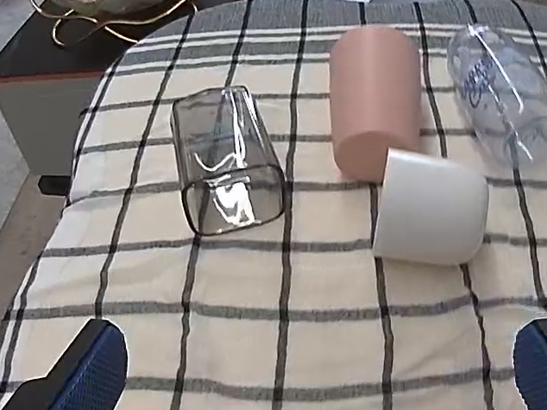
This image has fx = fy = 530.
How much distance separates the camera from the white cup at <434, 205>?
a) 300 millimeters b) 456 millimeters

a

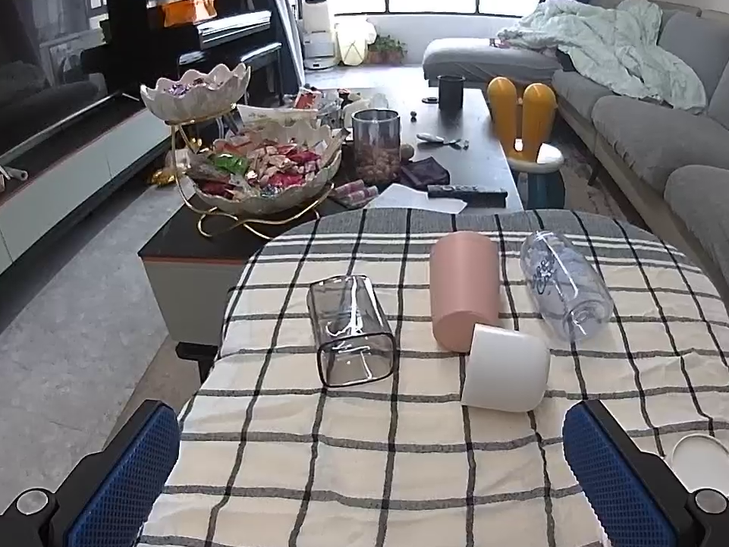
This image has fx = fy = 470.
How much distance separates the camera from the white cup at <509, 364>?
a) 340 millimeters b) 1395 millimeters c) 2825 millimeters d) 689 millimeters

a

